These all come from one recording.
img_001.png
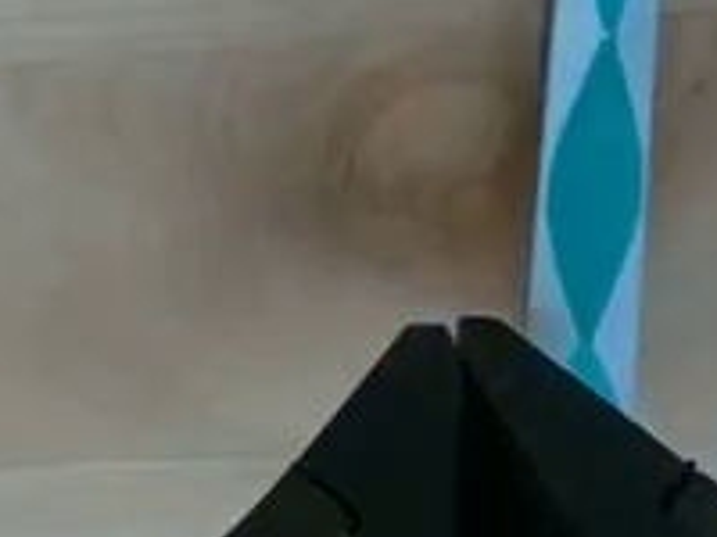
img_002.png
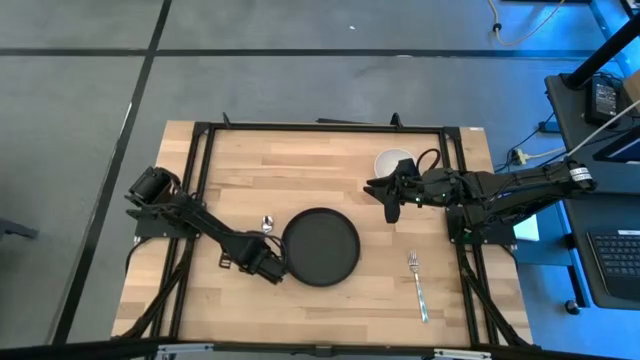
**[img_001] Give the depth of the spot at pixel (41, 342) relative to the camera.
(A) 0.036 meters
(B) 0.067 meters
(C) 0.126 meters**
C

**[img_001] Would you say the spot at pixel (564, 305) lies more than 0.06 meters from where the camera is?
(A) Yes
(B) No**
A

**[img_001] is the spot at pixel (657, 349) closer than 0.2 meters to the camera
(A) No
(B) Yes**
B

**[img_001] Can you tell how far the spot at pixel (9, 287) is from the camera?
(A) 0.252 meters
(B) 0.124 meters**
B

